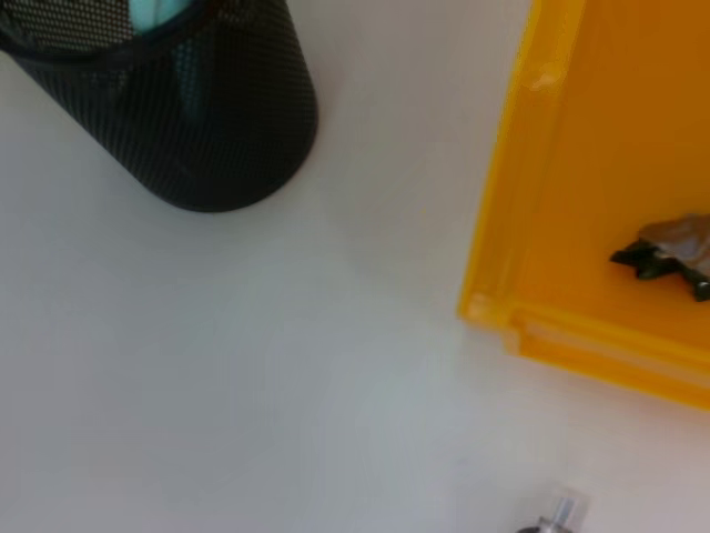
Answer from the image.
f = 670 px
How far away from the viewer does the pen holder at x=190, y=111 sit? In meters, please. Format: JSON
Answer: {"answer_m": 0.196}
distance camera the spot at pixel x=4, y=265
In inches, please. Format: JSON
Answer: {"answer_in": 10.3}
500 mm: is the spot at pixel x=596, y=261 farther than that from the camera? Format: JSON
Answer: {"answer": false}
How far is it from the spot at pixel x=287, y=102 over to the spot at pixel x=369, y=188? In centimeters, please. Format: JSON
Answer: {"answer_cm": 4.6}
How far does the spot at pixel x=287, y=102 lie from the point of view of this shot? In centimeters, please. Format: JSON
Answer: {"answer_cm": 22.9}
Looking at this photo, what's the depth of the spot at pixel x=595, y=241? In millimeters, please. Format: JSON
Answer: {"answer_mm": 235}
